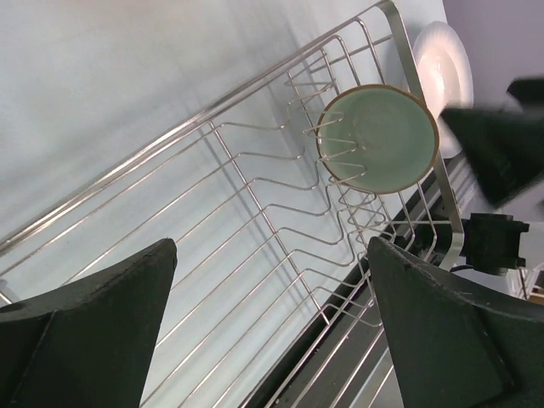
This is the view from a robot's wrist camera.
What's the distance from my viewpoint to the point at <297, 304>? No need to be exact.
approximately 398 millimeters
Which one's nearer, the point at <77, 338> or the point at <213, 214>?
the point at <77, 338>
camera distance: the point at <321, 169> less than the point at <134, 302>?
no
